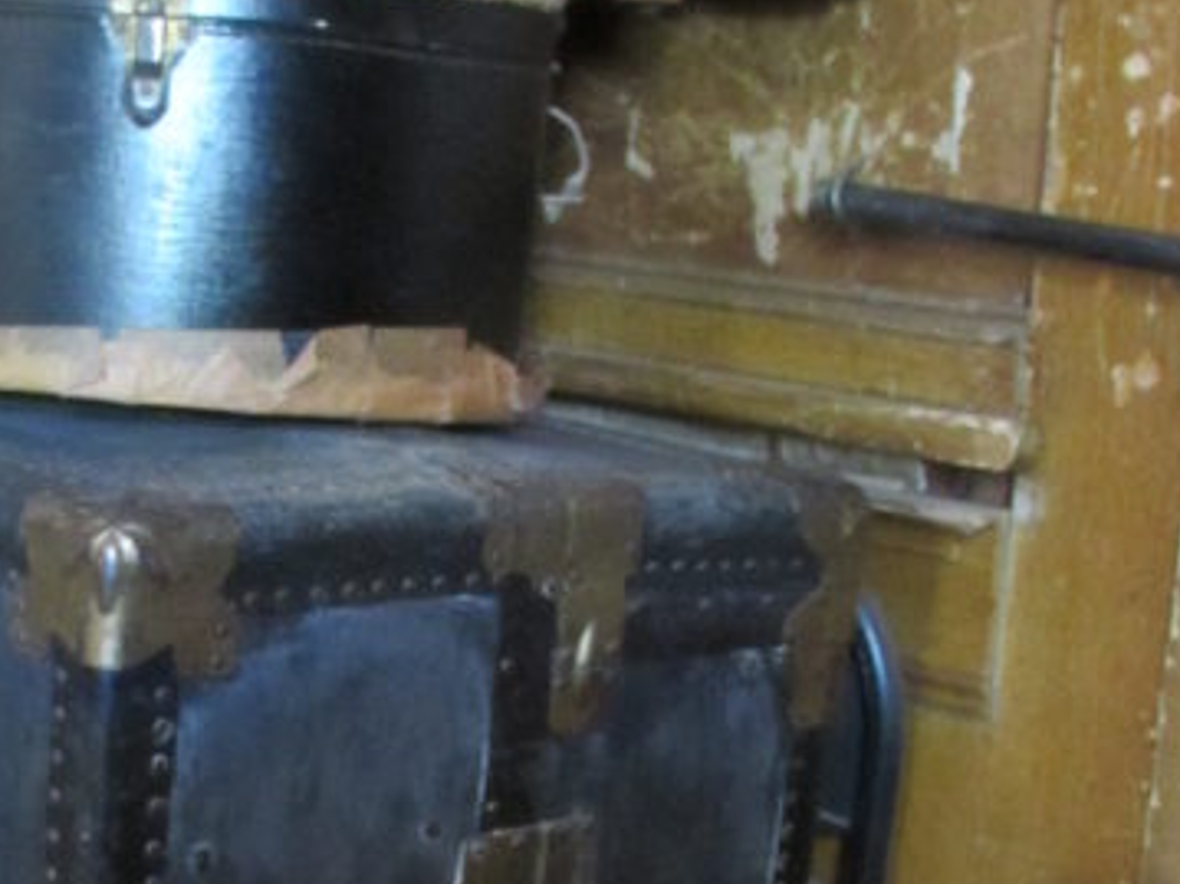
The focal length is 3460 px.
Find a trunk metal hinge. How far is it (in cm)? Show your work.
Location: (573, 583)
Endpoints: (570, 494), (583, 727)
Size in the image = √((583 - 570)² + (727 - 494)²) = 233 px
Real size ≈ 11.1 cm
Distance from the camera = focal length · real size / size in the image = 3460 · 11.1 / 233 = 164.8 cm
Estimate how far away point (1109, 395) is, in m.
1.813
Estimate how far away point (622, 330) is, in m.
2.073
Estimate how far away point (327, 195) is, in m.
1.669
